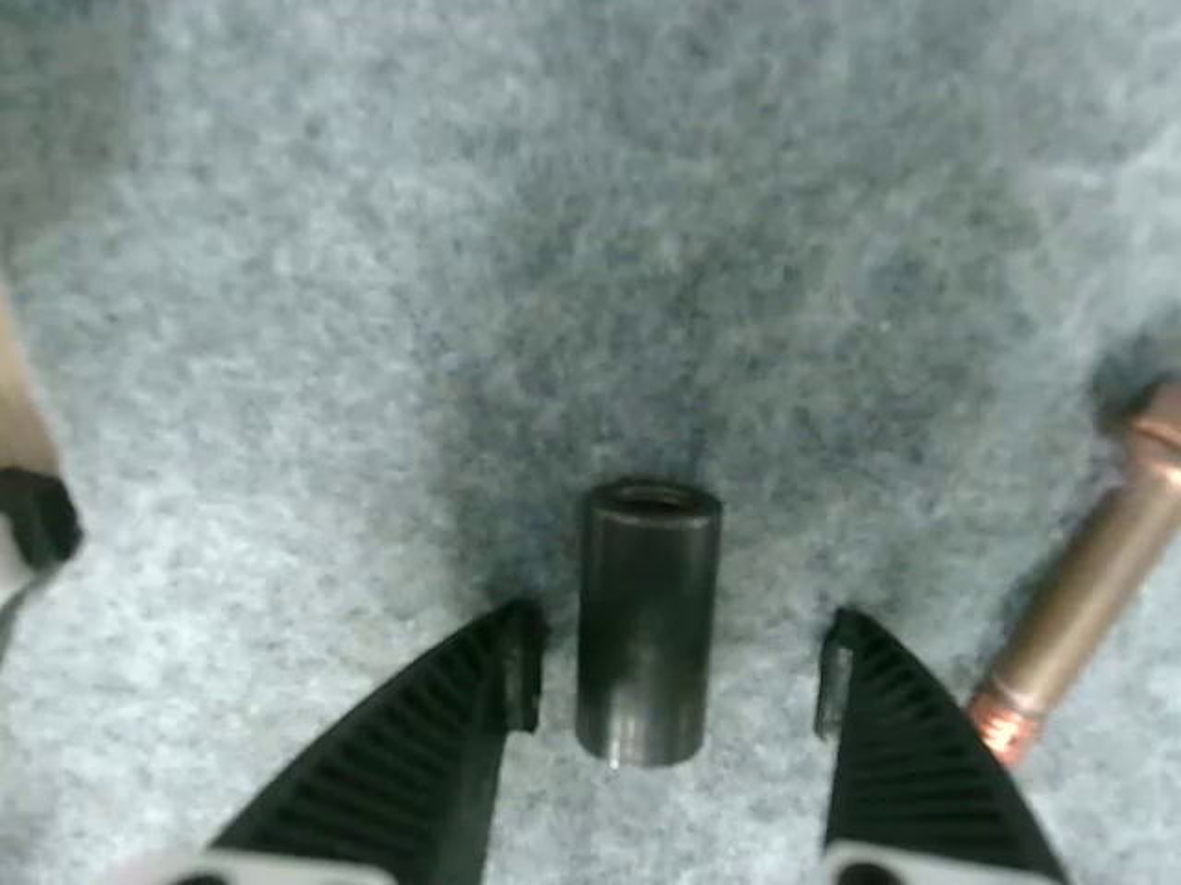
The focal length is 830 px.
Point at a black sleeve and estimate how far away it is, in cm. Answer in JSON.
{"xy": [646, 618], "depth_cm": 11.6}
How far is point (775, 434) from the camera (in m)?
0.12
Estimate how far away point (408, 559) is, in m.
0.13
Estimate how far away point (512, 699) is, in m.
0.12
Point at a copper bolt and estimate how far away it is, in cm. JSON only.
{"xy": [1089, 590], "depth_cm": 12.0}
